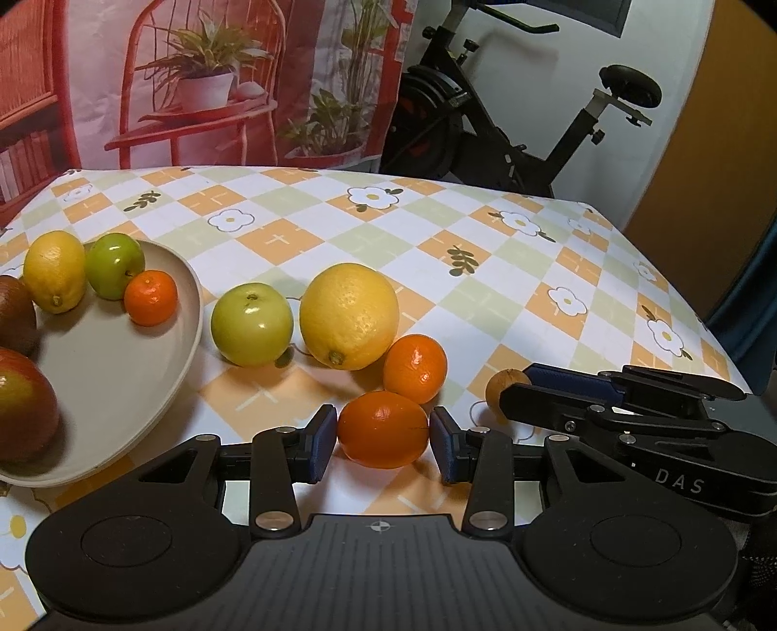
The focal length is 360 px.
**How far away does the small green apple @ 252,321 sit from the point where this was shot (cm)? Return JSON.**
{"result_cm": 18}

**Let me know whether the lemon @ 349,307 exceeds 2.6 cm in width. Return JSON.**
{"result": true}

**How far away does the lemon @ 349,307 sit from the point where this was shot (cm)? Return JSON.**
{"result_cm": 18}

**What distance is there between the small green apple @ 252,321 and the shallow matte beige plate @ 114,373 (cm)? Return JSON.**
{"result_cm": 10}

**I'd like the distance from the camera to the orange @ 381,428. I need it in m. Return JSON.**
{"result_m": 0.15}

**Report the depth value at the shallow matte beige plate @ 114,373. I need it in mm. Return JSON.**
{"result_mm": 172}

